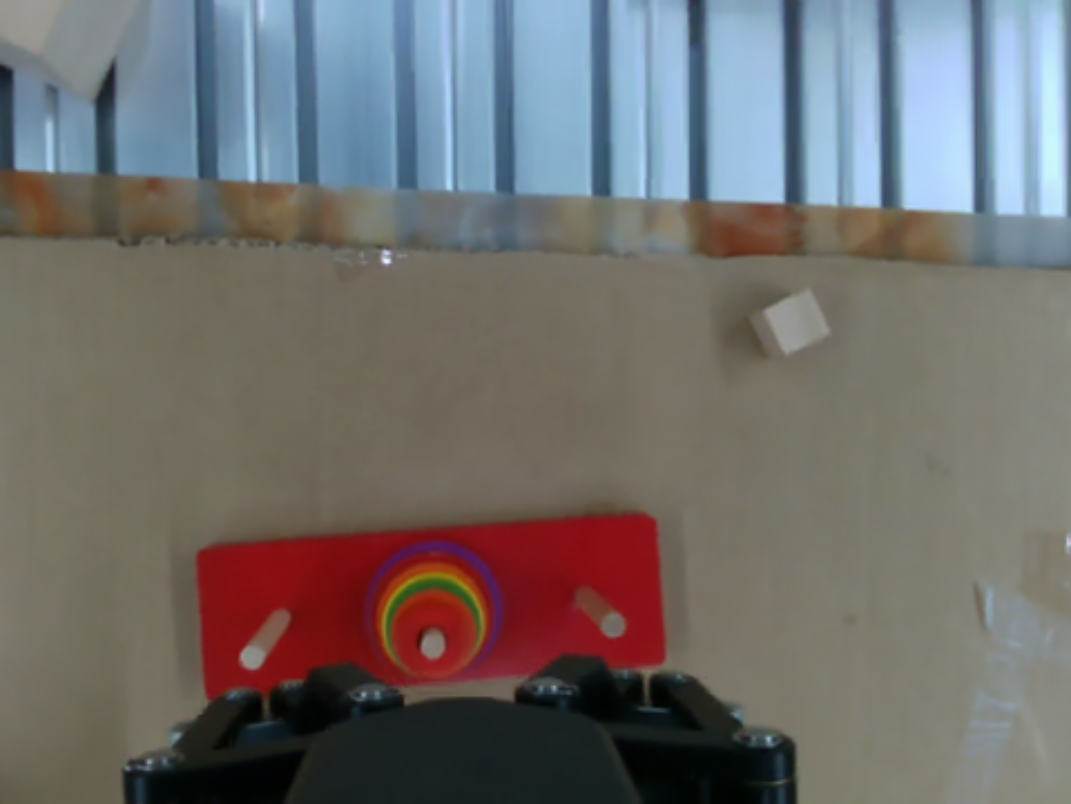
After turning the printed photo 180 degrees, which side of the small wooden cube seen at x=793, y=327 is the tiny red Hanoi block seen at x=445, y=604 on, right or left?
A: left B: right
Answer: B
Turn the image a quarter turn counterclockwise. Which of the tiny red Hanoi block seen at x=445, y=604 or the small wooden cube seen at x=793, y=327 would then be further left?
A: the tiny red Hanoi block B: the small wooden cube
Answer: B
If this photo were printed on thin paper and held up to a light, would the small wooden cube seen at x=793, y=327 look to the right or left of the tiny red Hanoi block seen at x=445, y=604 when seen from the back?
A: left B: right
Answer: A
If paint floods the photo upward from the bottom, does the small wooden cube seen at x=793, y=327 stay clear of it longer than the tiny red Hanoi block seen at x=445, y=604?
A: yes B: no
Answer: A
